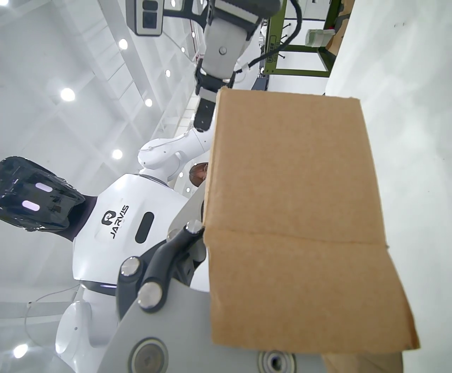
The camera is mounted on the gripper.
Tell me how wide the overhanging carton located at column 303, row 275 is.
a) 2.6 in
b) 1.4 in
a
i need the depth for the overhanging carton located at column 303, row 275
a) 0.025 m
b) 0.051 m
b
